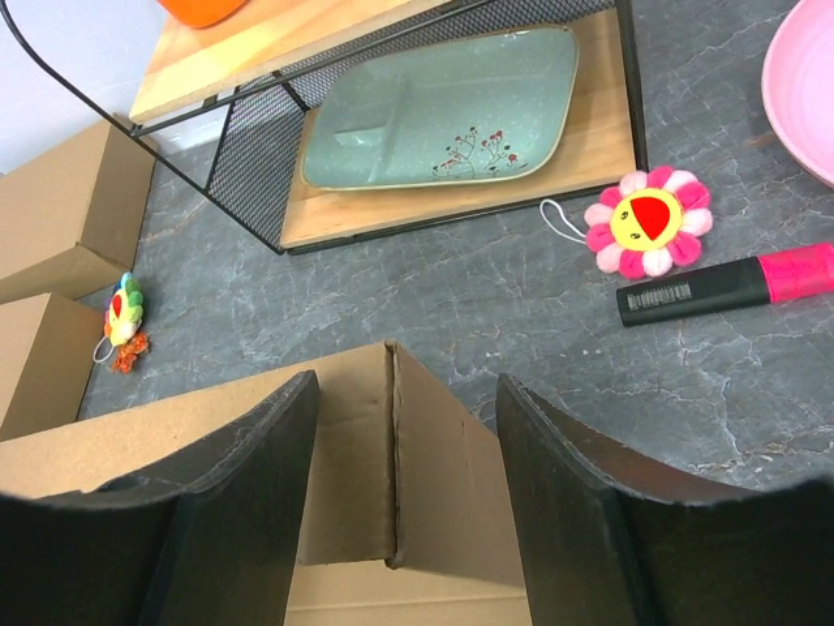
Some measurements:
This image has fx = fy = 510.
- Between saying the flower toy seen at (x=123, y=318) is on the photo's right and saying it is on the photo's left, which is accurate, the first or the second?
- The second.
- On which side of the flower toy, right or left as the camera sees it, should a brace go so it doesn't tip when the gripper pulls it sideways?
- Right.
